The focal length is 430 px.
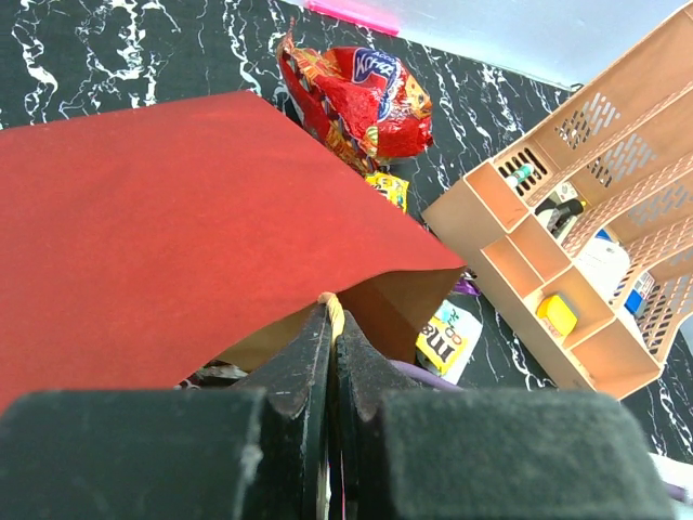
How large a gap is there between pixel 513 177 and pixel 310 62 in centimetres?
36.2

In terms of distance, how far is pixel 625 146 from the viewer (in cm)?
63.4

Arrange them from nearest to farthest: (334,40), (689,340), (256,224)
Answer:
(256,224)
(334,40)
(689,340)

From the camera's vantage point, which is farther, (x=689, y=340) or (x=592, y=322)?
(x=689, y=340)

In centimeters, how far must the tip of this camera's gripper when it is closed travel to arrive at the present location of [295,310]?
2.3

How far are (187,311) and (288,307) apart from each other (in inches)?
1.66

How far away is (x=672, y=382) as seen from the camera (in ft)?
2.10

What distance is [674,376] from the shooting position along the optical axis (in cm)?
64.8

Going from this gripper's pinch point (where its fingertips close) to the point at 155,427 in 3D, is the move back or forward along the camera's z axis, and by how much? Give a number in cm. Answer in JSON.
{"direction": "back", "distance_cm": 11.8}

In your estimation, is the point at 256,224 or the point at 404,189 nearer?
the point at 256,224

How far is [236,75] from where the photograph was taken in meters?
0.53

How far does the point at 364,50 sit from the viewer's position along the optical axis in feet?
1.61

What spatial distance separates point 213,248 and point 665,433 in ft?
2.27

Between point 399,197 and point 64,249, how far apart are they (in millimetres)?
380

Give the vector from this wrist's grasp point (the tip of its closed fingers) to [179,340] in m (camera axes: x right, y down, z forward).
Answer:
(-0.060, 0.011, 0.015)

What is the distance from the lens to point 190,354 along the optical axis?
0.524 ft

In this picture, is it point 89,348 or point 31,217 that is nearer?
point 89,348

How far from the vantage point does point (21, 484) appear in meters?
0.03

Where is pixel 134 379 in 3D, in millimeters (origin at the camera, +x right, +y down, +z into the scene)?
(-75, 43, 155)

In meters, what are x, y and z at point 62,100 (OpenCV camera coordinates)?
(-0.276, -0.162, 0.418)

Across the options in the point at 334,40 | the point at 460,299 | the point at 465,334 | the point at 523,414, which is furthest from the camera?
the point at 334,40

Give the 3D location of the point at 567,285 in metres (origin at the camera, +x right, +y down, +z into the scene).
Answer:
(0.284, 0.028, 0.522)

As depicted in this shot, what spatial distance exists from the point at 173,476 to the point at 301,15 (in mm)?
711

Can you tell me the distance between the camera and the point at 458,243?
53.7 centimetres

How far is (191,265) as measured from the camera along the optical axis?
19.0cm

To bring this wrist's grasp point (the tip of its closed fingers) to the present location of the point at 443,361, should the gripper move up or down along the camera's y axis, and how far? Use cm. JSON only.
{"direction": "down", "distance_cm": 7.8}

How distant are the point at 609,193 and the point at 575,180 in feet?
0.18
